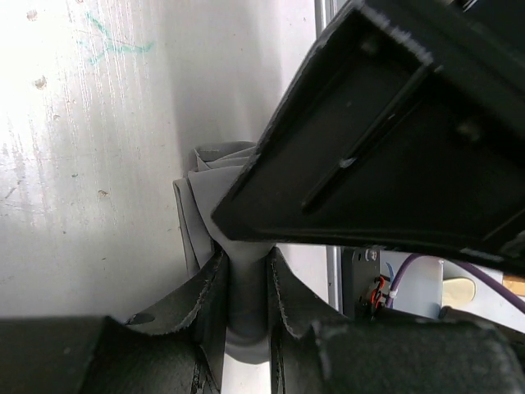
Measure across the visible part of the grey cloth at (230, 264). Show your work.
Physical size: about 9.7 cm
Edges: (211, 145), (247, 361)
Apparent size = sqrt((247 - 211)^2 + (361 - 145)^2) = 219 px
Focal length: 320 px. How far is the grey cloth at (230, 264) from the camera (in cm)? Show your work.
Depth = focal length * physical size / apparent size = 320 * 9.7 / 219 = 14.2 cm
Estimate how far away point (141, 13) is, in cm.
11.4
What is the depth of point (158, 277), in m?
0.127
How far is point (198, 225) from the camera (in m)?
0.137
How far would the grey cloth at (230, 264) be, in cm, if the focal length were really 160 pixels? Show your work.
Depth = focal length * physical size / apparent size = 160 * 9.7 / 219 = 7.1 cm
